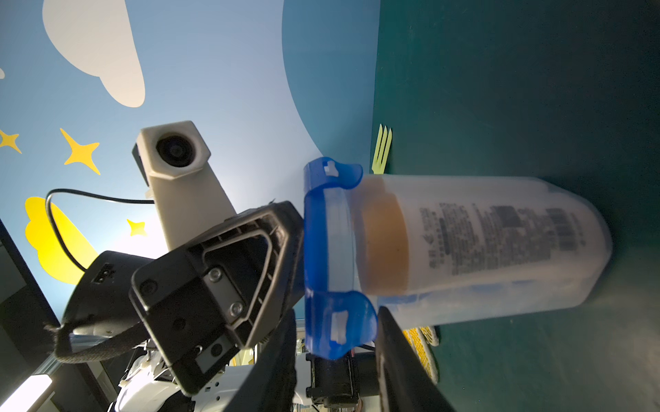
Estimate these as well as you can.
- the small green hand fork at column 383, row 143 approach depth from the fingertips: 36.6 cm.
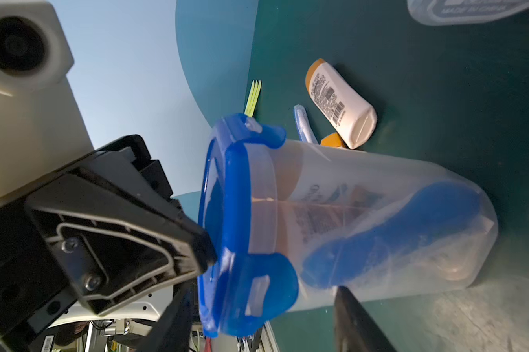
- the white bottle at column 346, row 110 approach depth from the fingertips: 16.2 cm.
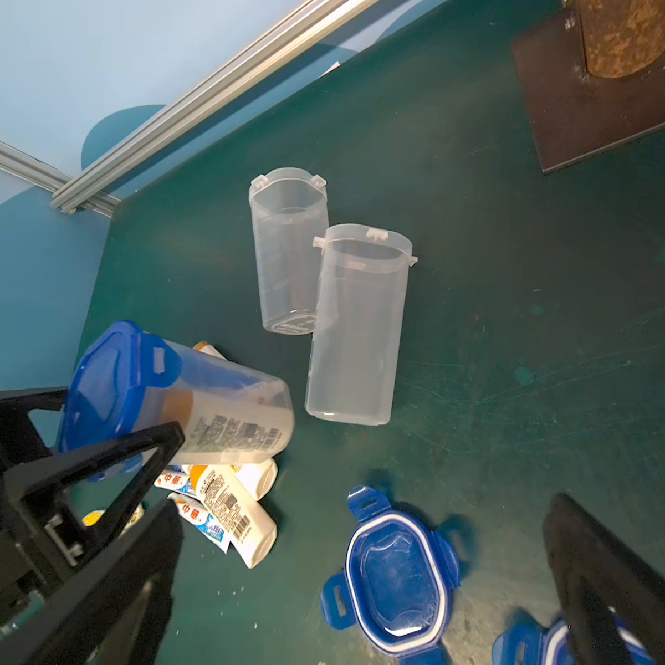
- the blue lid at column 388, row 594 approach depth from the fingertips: 9.9 cm.
